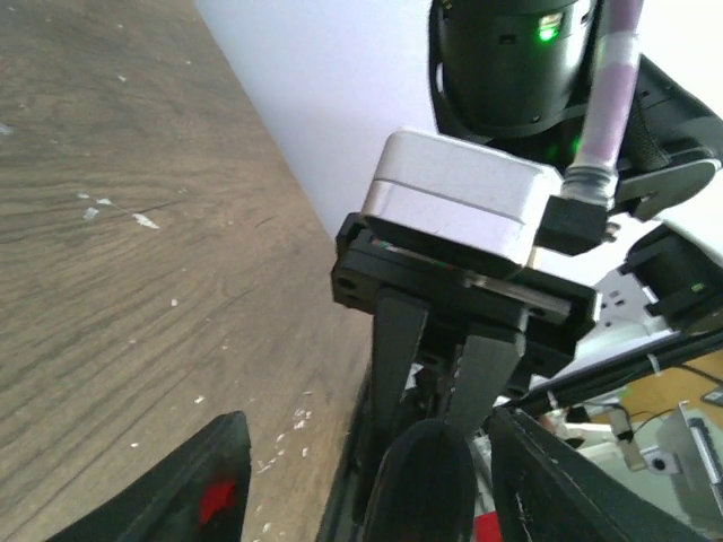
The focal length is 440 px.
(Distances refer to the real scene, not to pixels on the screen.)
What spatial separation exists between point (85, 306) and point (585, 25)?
0.295m

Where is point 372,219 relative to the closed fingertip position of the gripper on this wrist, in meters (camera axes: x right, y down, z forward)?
(0.001, -0.049, 0.017)

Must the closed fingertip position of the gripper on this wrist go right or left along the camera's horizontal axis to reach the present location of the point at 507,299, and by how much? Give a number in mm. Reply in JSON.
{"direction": "right", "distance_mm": 52}

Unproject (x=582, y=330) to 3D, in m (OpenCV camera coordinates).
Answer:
(0.080, 0.021, 0.164)

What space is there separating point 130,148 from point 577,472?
41.9cm

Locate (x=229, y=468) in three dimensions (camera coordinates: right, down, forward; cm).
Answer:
(-2.6, 3.7, 8.5)

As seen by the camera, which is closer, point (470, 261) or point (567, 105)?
point (470, 261)

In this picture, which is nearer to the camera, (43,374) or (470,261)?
(470,261)

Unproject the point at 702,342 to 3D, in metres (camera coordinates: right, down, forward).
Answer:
(0.566, 0.114, 0.737)

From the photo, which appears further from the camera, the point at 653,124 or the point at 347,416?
the point at 347,416

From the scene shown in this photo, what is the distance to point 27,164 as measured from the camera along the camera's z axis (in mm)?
278

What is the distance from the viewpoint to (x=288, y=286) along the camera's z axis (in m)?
0.535

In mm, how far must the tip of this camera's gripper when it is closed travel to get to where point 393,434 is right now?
59

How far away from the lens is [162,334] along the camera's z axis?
315 millimetres

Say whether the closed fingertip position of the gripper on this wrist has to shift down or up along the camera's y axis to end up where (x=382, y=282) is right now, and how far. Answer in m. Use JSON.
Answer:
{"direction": "up", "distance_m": 0.032}

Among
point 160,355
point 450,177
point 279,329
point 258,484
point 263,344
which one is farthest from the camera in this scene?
point 279,329

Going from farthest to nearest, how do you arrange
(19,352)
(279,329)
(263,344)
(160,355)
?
(279,329)
(263,344)
(160,355)
(19,352)

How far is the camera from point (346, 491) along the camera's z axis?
0.433 meters

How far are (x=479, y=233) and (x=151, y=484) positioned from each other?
0.263ft

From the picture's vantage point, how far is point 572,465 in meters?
0.067

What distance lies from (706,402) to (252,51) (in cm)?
100.6

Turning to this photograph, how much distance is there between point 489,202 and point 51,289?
261 mm

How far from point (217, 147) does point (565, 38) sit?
461mm

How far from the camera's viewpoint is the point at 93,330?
26.6 centimetres

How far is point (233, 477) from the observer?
0.283 feet

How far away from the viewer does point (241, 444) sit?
9.2 centimetres

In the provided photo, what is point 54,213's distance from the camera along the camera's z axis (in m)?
0.279
